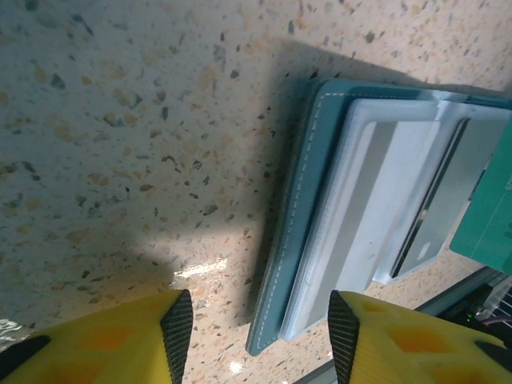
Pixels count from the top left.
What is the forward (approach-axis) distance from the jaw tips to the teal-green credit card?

78 mm

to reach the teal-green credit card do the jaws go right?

yes

